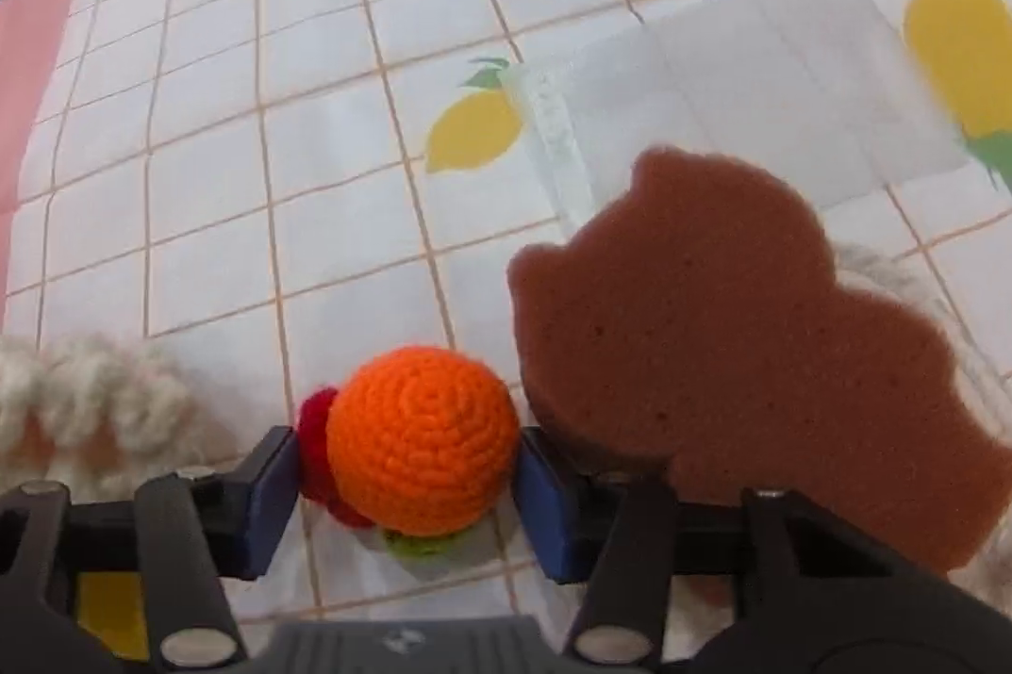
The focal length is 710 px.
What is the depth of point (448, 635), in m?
0.058
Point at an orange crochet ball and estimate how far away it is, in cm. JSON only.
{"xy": [420, 443], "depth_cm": 12.1}
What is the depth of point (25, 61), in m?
0.335
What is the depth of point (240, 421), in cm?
20.0
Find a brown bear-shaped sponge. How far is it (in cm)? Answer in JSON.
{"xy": [750, 349], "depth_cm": 13.1}
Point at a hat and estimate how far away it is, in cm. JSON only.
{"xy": [42, 415], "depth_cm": 14.9}
